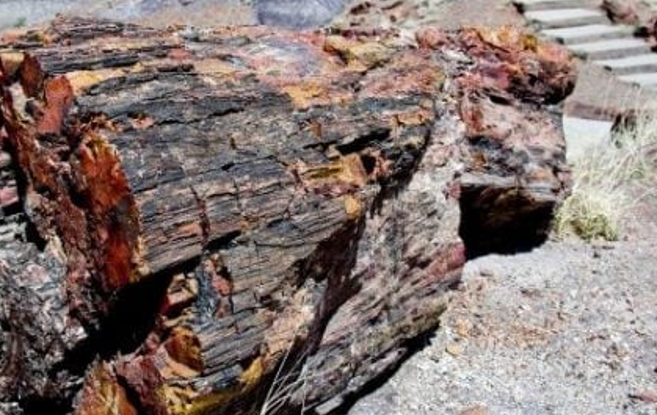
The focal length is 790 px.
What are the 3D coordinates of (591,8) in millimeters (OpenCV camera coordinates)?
(5444, -4131, 16649)

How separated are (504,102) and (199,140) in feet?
10.2

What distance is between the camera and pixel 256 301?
253 cm

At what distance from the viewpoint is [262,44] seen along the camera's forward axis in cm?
343

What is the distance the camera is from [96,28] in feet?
10.5

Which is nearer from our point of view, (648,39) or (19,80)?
(19,80)

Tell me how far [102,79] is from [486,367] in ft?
7.57

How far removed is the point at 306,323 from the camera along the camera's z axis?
2781mm

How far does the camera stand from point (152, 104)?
2560 mm

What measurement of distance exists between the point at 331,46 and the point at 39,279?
1.71m

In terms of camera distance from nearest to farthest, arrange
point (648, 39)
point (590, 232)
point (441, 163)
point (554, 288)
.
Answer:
point (441, 163), point (554, 288), point (590, 232), point (648, 39)

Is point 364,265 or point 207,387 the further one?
point 364,265

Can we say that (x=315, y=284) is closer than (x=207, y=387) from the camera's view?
No

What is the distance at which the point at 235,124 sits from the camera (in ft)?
8.91

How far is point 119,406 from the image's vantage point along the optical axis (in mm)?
2559

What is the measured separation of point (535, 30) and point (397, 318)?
1318cm

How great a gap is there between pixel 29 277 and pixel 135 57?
2.81 ft

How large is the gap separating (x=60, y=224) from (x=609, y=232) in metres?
4.01

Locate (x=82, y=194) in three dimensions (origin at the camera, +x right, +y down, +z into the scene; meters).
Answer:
(-0.79, -0.04, 2.52)

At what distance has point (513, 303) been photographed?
449 cm

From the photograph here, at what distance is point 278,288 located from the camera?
2.61m

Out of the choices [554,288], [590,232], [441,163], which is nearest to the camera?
[441,163]

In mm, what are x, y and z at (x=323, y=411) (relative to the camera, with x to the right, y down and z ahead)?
(-22, 843, 3305)
